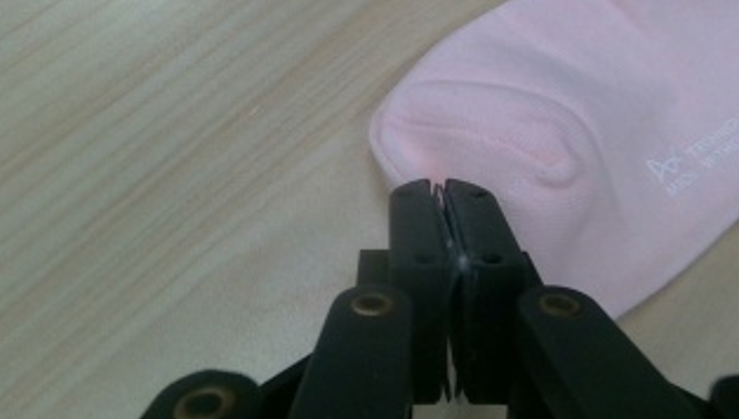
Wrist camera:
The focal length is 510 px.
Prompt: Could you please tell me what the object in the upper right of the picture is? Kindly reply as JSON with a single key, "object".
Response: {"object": "sock"}

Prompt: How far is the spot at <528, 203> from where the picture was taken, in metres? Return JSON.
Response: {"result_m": 0.104}

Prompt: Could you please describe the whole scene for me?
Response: A black gripper with its jaws together reaches in from the bottom of the view. Just beyond its tips, a soft pink fabric item with faint white printing lies on a light surface with a wood-grain pattern. The rest of the surface in view looks clear.

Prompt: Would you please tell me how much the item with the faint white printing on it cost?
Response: I'm sorry, but the price can't be determined from this photo.

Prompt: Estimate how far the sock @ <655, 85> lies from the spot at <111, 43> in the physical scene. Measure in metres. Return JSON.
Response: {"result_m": 0.148}

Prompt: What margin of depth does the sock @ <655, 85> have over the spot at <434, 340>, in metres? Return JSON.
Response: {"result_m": 0.047}

